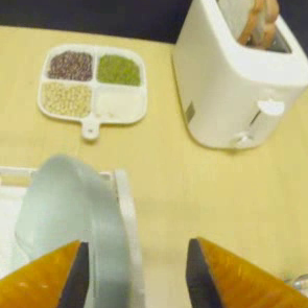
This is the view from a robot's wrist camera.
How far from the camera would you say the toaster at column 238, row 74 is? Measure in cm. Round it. That's 38 centimetres.
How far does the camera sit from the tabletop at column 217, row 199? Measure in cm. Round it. I'd say 46 centimetres.
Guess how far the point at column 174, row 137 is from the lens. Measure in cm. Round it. It's roughly 50 centimetres from the lens.
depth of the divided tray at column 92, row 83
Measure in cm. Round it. I'd say 51 centimetres.
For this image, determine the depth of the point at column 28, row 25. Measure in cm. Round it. Depth: 61 centimetres.
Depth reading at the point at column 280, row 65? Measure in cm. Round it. I'd estimate 38 centimetres.
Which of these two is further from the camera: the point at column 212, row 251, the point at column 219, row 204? The point at column 219, row 204 is further away.
